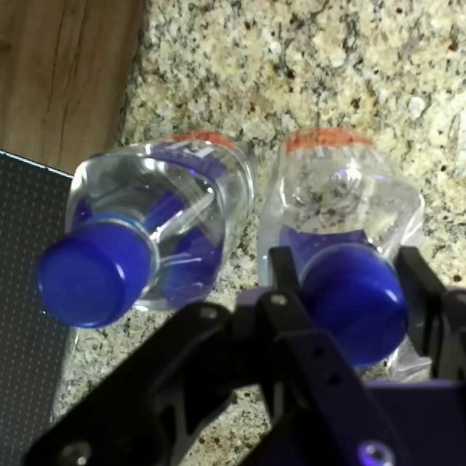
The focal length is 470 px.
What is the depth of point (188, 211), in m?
0.18
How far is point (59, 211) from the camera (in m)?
1.27
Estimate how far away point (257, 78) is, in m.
0.29
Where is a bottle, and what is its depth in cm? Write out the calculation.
Location: (162, 195)
Endpoints: (126, 147), (164, 309)
Span in pixels = sqrt((164 - 126)^2 + (309 - 147)^2) = 166 px
True span: about 6.6 cm
Distance = focal length * true span / span in pixels = 470 * 6.6 / 166 = 18.7 cm
